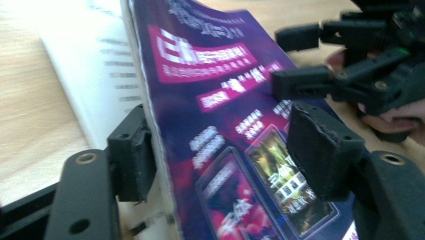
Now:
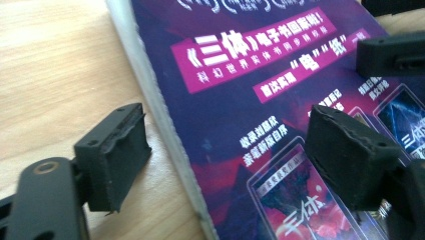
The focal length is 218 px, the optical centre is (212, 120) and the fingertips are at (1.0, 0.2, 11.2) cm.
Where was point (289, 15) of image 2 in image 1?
[219, 44]
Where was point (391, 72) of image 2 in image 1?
[294, 96]
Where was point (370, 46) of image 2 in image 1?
[278, 76]
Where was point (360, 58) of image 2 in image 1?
[273, 85]
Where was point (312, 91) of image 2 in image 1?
[238, 109]
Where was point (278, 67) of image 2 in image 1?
[213, 85]
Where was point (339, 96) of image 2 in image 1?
[258, 115]
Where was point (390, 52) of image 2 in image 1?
[291, 81]
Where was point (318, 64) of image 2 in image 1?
[242, 87]
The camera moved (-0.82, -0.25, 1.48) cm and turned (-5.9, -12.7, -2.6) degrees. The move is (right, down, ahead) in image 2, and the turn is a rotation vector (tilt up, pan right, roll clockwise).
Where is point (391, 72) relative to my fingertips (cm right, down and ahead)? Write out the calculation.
Match in image 1: (294, 96)
Lens distortion: small
Corrected for the turn = (294, 96) rotated by (5.9, 12.7, 2.6) degrees = (359, 74)
Parallax in x = 359 - 391 = -32 px
Pixels from centre = 359 - 212 = 147 px
Depth = (focal length * move right - pixels from centre * move ahead) / parallax = (218 * (-0.82) - 147 * 1.48) / (-32) = (-178.76 - 217.56) / (-32) = -396.32 / (-32) = 12.4 cm
Right of the camera = (x - centre x) * depth / focal length = (391 - 212) * 12.4 / 218 = 10.2 cm
Down from the camera = (y - centre y) * depth / focal length = (72 - 120) * 12.4 / 218 = -2.7 cm
Offset = (right, down, depth) - fingertips = (10.2, -2.7, 12.4) - (1.0, 0.2, 11.2) = (9.2, -2.9, 1.2) cm
Between the fingers? no
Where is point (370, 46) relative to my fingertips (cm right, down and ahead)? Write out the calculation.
Match in image 1: (278, 76)
Lens distortion: small
Corrected for the turn = (278, 76) rotated by (5.9, 12.7, 2.6) degrees = (341, 51)
Parallax in x = 341 - 370 = -29 px
Pixels from centre = 341 - 212 = 129 px
Depth = (focal length * move right - pixels from centre * move ahead) / parallax = (218 * (-0.82) - 129 * 1.48) / (-29) = (-178.76 - 190.92) / (-29) = -369.68 / (-29) = 12.7 cm
Right of the camera = (x - centre x) * depth / focal length = (370 - 212) * 12.7 / 218 = 9.2 cm
Down from the camera = (y - centre y) * depth / focal length = (46 - 120) * 12.7 / 218 = -4.3 cm
Offset = (right, down, depth) - fingertips = (9.2, -4.3, 12.7) - (1.0, 0.2, 11.2) = (8.2, -4.5, 1.5) cm
Between the fingers? no
